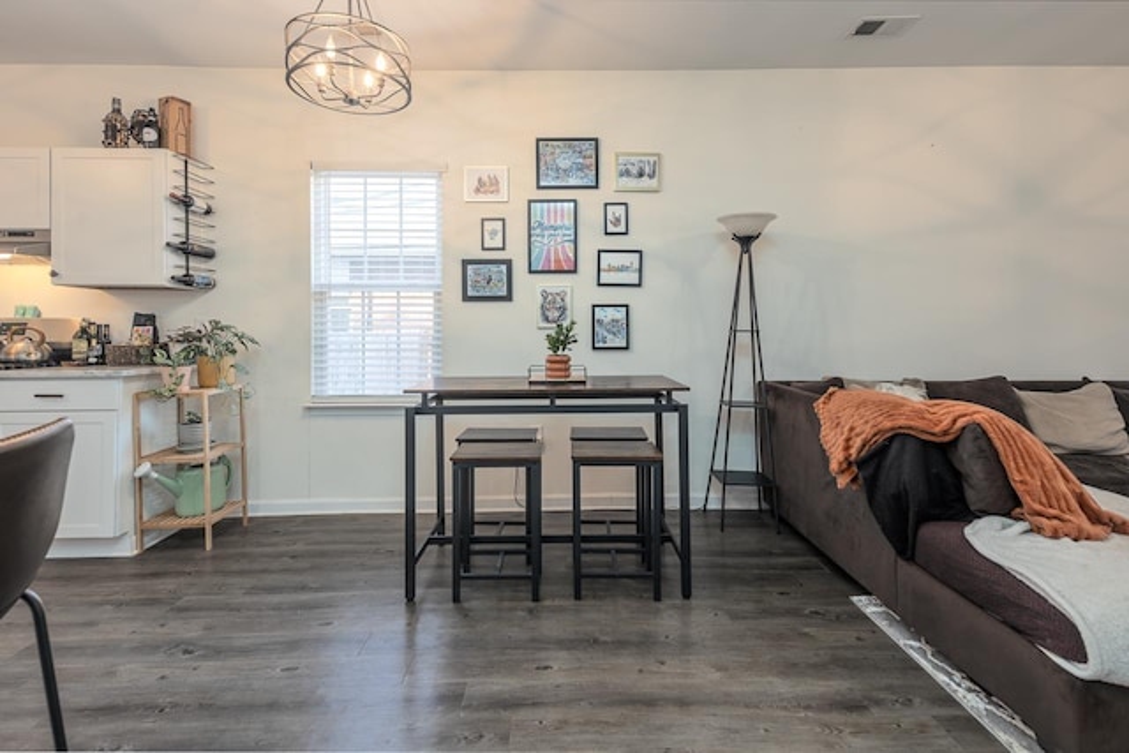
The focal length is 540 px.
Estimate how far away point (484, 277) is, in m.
3.416
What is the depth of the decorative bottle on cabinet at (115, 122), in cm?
306.8
